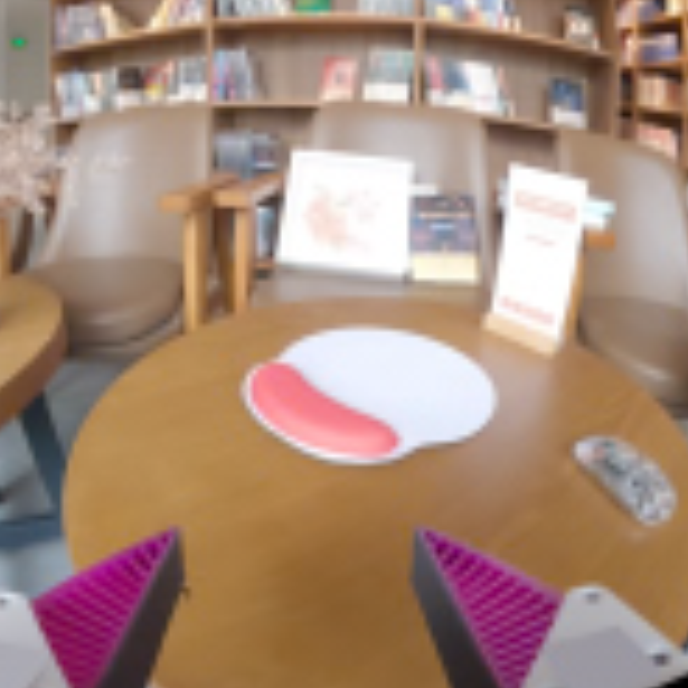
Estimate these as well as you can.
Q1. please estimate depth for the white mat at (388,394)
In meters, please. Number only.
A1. 0.491

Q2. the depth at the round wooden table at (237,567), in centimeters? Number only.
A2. 29.3

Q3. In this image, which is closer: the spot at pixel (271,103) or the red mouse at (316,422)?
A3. red mouse at (316,422)

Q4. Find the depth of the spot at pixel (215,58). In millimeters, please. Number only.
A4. 1848

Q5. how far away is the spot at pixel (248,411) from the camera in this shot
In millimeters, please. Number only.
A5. 452

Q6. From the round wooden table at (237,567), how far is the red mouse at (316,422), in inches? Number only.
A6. 6.1

